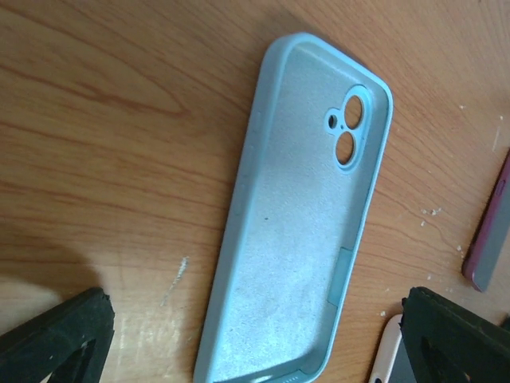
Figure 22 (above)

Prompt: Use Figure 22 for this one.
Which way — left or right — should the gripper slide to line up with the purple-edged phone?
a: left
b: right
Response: b

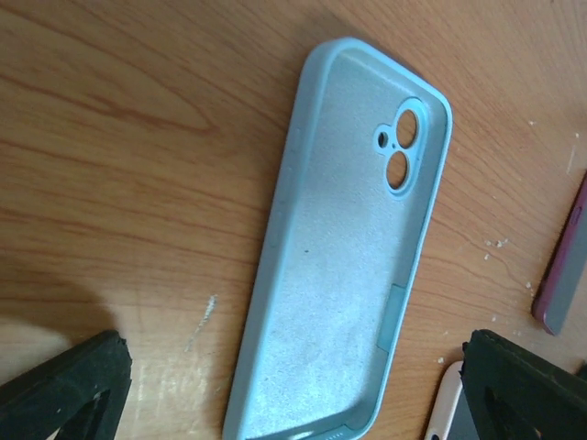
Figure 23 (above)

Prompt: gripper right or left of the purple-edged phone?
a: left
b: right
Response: a

